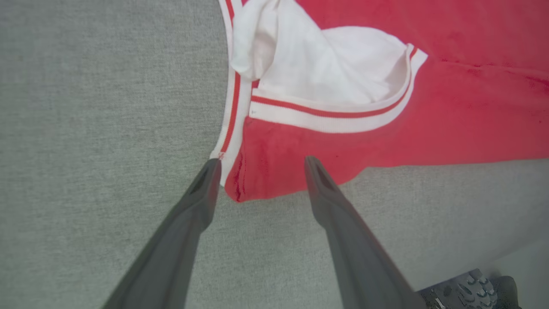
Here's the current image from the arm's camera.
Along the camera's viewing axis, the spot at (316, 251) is 162 mm out.
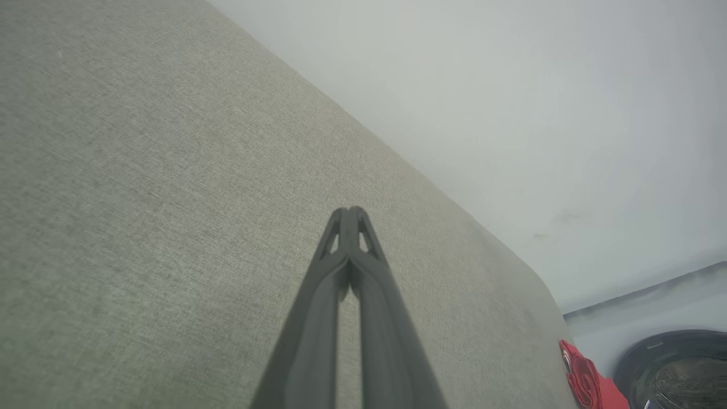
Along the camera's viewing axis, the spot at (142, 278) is 148 mm out.
